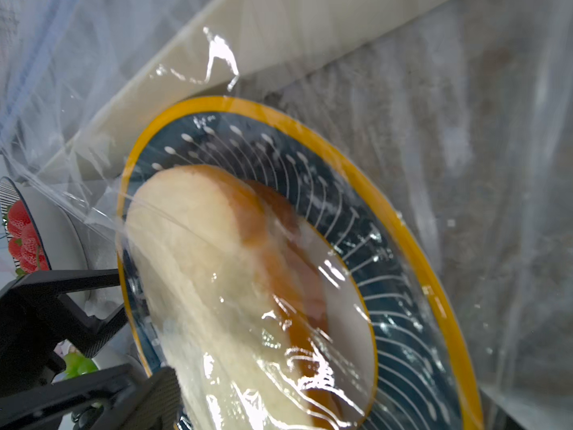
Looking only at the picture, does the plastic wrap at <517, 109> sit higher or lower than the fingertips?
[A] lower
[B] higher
B
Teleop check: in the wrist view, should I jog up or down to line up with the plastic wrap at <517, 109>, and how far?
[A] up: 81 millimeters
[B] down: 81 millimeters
A
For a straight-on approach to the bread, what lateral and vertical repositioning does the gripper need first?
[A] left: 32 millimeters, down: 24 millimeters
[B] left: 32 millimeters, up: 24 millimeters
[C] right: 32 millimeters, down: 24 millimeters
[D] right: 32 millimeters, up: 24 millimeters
B
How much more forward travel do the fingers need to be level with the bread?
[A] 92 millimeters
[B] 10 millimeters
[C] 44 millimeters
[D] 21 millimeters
D
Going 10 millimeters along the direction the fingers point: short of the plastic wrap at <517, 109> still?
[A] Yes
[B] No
A
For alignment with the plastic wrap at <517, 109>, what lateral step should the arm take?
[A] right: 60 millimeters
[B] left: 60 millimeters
A
